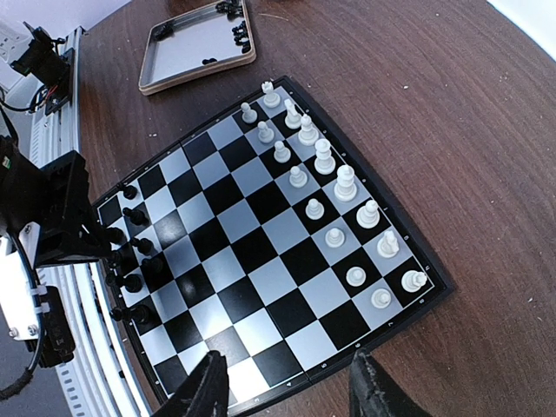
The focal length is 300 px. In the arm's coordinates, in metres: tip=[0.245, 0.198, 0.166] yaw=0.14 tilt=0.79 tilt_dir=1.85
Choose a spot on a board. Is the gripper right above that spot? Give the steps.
Board: at (252, 287)
Where the gripper would land: (312, 336)
Offset right in the picture: about -0.050 m
Offset up in the picture: about 0.042 m
Picture right, in the arm's axes = (cos(yaw), sin(yaw)) = (cos(0.14), sin(0.14)) = (0.990, 0.140)
Picture up, in the arm's axes = (-sin(yaw), cos(yaw)) = (-0.140, 0.990)
Move = offset right * picture right + offset up * picture up = -0.050 * (0.990, 0.140) + 0.042 * (-0.140, 0.990) = (-0.055, 0.035) m
New position = tip + move = (0.245, 0.198) + (-0.055, 0.035) = (0.190, 0.233) m
Distance to move = sqrt((-0.055)^2 + 0.035^2) = 0.065 m
Lined up (within 0.02 m)? 0.065 >= 0.02, so no
